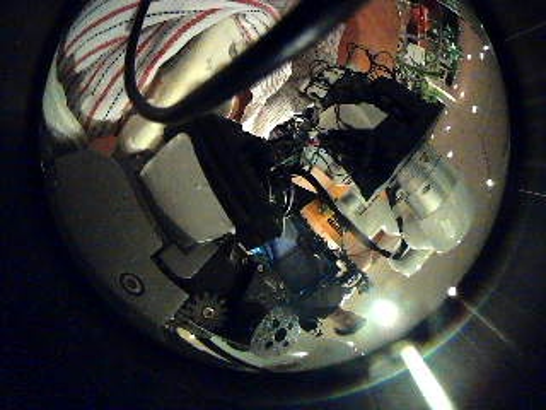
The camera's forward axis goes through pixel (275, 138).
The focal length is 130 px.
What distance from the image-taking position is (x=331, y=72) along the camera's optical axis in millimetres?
174

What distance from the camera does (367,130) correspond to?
10.1 cm

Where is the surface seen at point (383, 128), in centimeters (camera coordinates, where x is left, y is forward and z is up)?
(-9.7, 9.5, 0.8)

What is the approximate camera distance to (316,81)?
0.180 meters

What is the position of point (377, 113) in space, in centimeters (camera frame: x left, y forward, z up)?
(-10.1, 10.4, 2.4)

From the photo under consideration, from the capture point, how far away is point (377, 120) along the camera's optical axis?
0.329 ft

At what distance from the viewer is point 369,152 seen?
0.334ft

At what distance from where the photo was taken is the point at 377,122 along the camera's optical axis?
0.100m

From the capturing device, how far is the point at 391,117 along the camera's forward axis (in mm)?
99

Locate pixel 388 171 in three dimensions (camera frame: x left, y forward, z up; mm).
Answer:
(-99, 87, -29)

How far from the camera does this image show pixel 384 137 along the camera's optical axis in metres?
0.090

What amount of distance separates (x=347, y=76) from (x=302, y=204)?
43.0 cm

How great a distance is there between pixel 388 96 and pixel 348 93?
0.053 m

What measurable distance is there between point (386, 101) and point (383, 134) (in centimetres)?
6.4

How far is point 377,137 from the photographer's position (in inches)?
3.66
